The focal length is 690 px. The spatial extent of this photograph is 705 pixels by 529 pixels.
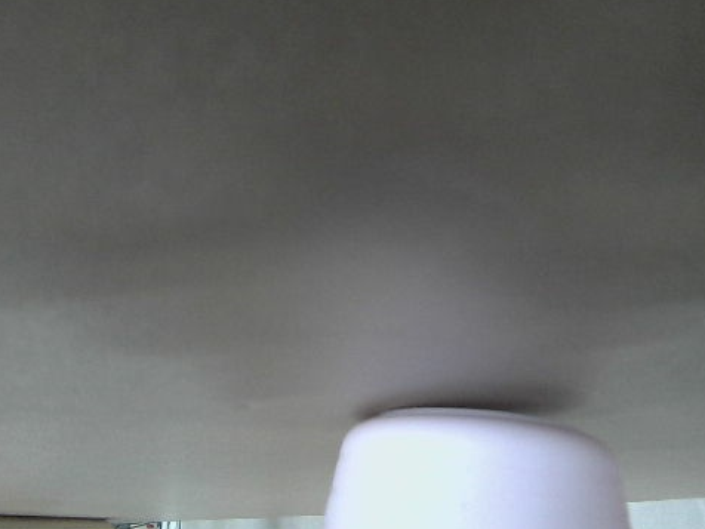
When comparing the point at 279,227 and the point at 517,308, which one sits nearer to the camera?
the point at 279,227

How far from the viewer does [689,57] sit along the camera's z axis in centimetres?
3.6

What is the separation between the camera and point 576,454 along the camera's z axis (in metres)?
0.10

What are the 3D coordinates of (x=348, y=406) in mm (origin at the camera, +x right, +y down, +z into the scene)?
(-1, 27, 131)

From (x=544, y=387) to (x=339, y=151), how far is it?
87 mm

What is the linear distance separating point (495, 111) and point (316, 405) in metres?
0.10

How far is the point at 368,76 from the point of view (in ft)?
0.12

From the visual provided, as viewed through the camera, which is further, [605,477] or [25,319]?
[605,477]

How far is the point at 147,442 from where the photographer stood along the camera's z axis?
0.17 meters

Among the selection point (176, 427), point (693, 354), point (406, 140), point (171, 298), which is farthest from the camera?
point (176, 427)

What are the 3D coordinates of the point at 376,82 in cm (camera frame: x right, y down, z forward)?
(0.1, -1.0, 3.8)

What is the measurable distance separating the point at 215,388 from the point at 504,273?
0.207 feet

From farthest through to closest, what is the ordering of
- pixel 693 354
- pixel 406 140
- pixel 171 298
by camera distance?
pixel 693 354 → pixel 171 298 → pixel 406 140

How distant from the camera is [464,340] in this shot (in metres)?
0.09

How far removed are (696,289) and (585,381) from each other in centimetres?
4.7

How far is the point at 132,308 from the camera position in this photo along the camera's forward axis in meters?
0.07

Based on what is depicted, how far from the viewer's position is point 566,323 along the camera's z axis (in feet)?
0.27

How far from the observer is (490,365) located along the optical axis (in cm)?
10.3

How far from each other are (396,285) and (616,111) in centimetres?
3.2

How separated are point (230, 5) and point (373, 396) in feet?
0.32

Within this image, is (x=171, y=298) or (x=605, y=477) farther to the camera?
(x=605, y=477)

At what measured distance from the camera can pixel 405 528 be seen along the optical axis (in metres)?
0.09

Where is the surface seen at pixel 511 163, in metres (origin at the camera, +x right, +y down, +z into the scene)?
(0.011, -0.007, 0.047)
